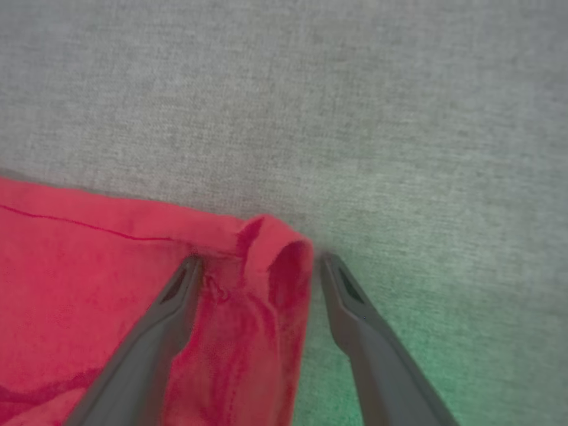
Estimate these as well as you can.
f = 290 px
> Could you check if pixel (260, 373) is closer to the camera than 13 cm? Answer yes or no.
yes
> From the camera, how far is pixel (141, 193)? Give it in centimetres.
10.5 cm
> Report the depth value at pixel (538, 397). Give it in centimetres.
9.7 cm
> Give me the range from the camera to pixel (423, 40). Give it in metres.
0.109 m
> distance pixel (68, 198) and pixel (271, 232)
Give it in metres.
0.075 m
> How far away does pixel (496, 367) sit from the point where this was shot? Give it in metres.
0.098 m
